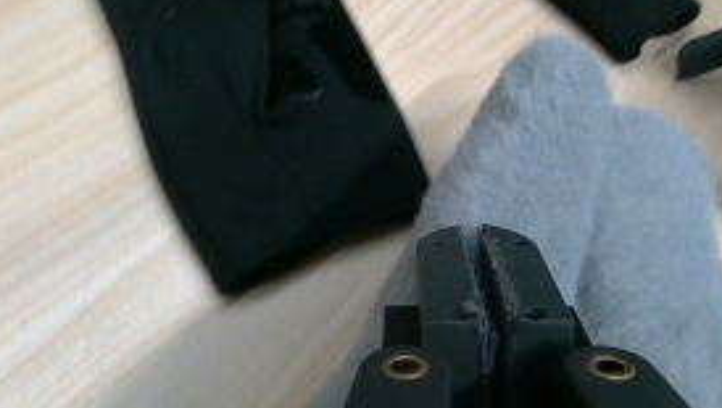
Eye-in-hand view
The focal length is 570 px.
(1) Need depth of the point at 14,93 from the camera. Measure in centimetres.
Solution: 22.1 centimetres.
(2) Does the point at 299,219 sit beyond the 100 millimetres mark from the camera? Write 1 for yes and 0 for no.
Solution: 1
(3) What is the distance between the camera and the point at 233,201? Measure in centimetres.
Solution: 20.4 centimetres.
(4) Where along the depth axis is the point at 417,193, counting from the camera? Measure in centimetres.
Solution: 22.3 centimetres.
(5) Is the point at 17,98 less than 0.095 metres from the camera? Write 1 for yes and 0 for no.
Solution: 0
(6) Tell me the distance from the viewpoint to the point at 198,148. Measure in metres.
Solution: 0.212 metres.
